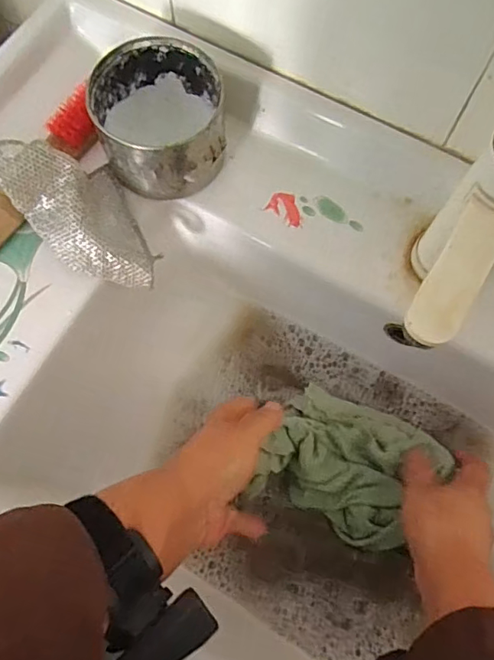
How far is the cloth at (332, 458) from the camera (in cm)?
45.8
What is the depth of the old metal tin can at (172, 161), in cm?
42.6
